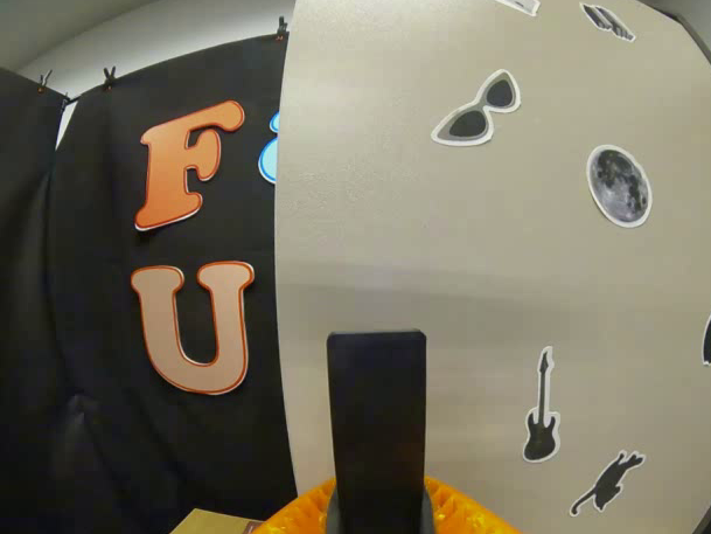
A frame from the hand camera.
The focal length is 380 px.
**Find the depth of the flat black upright handle located at (x=377, y=443). Roughly is fine.**
115 millimetres

**farther from camera: the spot at pixel (x=413, y=298) or the spot at pixel (x=165, y=314)?**
the spot at pixel (x=165, y=314)

**Along the viewing direction, how far away is the pale beige matt cabinet door located at (x=514, y=268)? Roughly is fine.**
136 millimetres

**Is it the spot at pixel (x=136, y=152) or the spot at pixel (x=464, y=472) that's farther from the camera?**
the spot at pixel (x=136, y=152)

**What is the direct line distance between the pale beige matt cabinet door located at (x=514, y=268) and the flat black upright handle located at (x=377, y=443)? Roughly is fine.**
90 millimetres

